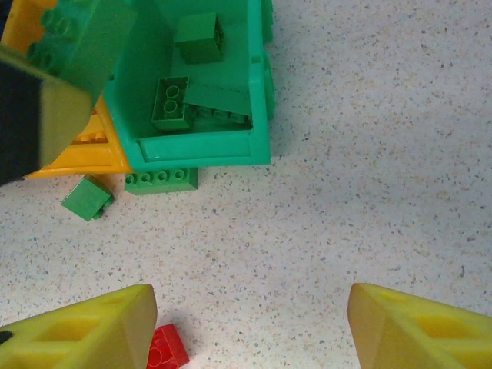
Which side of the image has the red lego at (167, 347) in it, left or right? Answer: Left
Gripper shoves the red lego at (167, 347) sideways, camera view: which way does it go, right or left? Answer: Left
